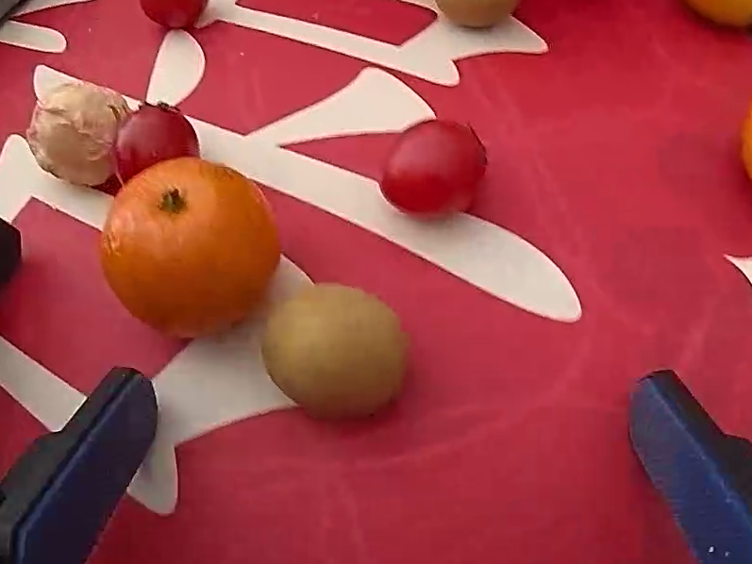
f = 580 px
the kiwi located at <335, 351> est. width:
0.027 metres.
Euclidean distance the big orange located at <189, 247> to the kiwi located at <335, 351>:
0.032 metres.
